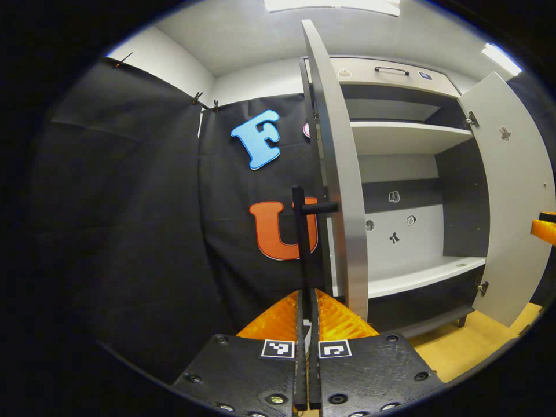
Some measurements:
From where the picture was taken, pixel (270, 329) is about 0.081 m away.
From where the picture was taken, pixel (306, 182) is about 0.740 m away.
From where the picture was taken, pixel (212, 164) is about 0.745 m away.
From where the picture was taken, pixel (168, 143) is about 0.556 m away.
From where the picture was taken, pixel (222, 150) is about 0.769 m away.
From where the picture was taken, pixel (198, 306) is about 0.540 m away.
